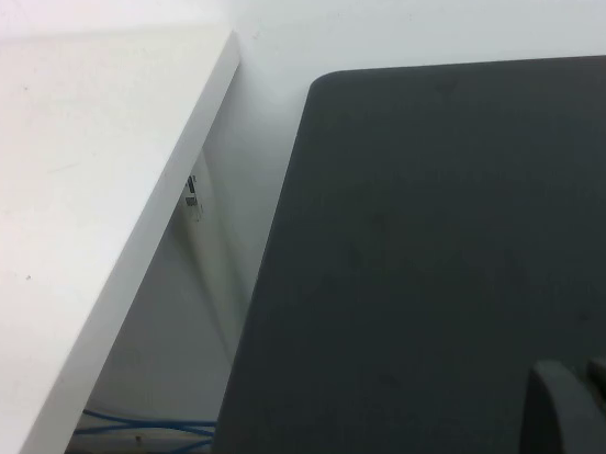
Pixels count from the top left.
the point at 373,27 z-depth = 52.4 cm
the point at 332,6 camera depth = 52.0 cm
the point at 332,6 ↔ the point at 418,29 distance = 6.9 cm
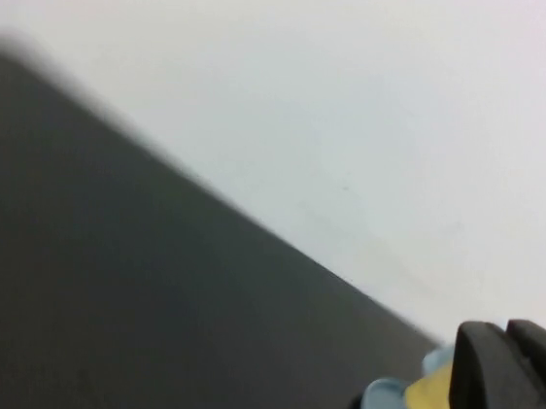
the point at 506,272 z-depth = 74.6 cm
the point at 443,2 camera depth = 55.7 cm
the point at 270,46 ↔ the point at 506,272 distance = 41.9 cm
